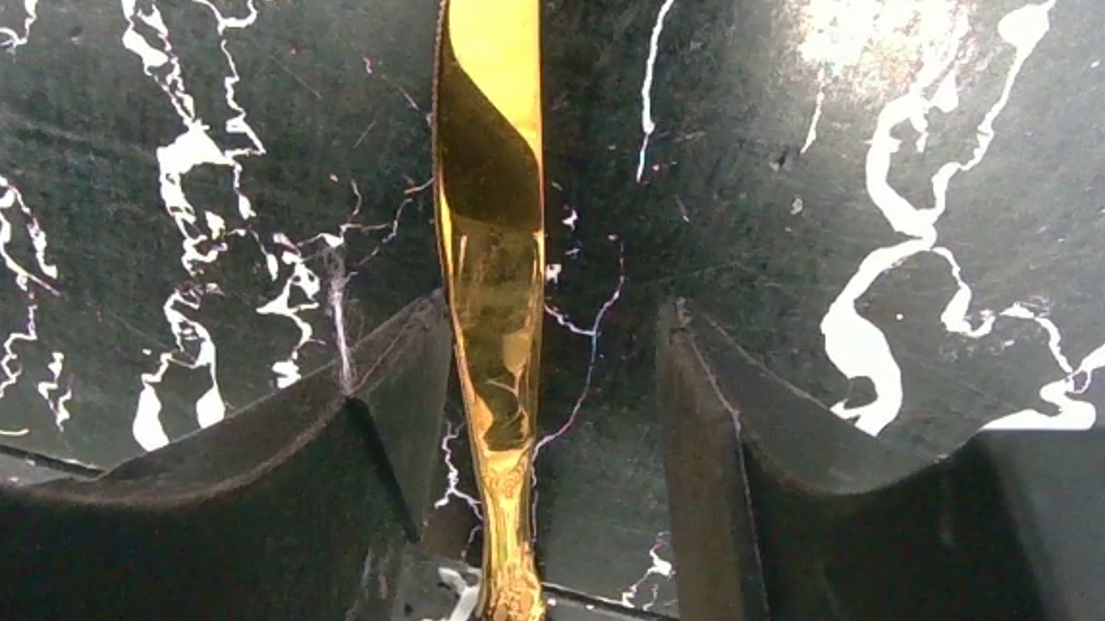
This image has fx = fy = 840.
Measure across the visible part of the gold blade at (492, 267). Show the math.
Actual size ≈ 1.9 cm
Endpoints: (442, 269), (543, 267)
Size in pixels = √((543 - 442)² + (269 - 267)²) = 101 px
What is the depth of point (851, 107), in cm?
14.1
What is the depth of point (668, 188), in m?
0.153
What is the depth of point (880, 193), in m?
0.150
